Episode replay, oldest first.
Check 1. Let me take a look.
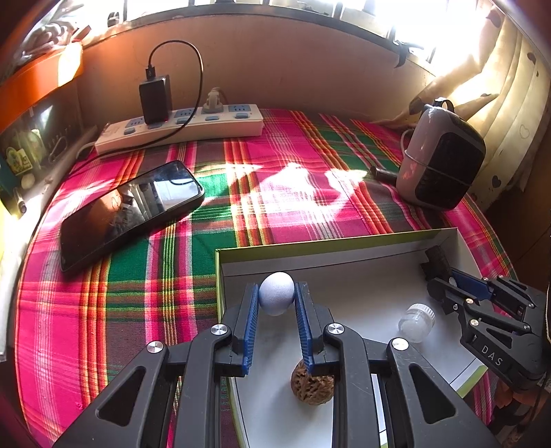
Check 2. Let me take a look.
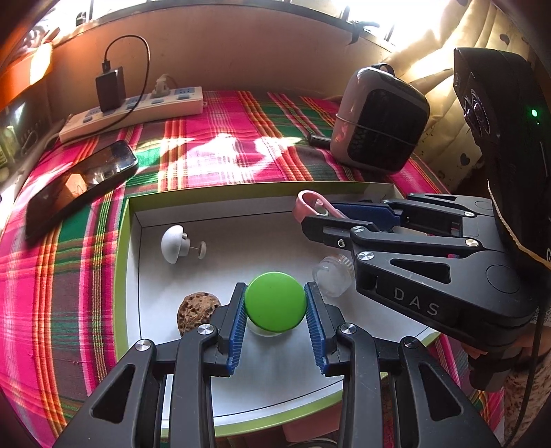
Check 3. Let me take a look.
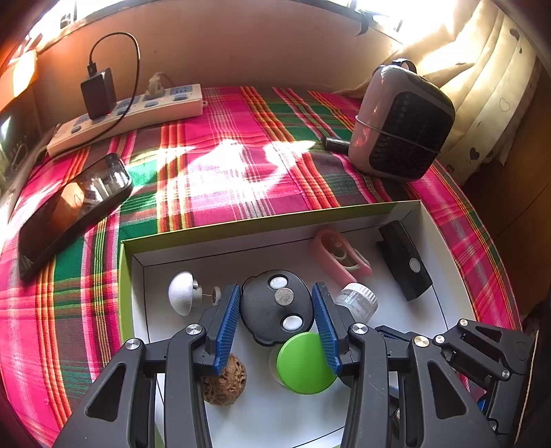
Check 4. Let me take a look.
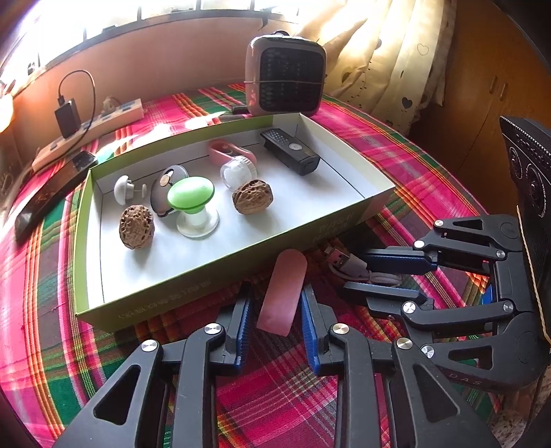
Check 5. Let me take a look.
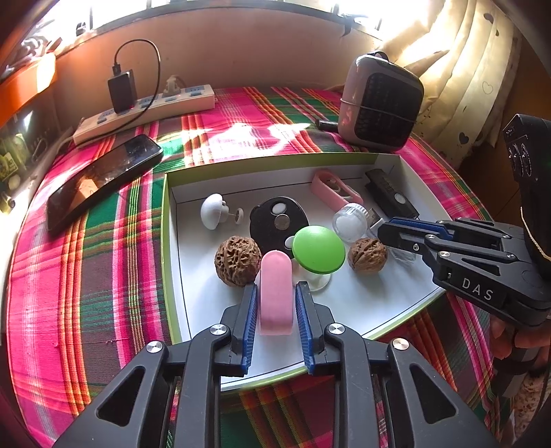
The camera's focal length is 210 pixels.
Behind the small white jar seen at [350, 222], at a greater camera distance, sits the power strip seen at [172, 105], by 10.3 cm.
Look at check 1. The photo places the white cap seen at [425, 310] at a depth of 12.0 cm.
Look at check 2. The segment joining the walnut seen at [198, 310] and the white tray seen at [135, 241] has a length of 7.5 cm.
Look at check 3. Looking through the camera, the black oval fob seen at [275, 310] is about 11.0 cm away.
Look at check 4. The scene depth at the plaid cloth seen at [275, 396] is 9.2 cm.
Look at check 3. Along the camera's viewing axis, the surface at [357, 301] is 11.6 cm out.
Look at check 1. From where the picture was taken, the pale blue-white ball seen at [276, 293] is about 10.8 cm away.
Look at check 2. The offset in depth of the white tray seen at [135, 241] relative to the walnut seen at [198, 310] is 2.9 cm.
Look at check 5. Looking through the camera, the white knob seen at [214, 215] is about 14.1 cm away.
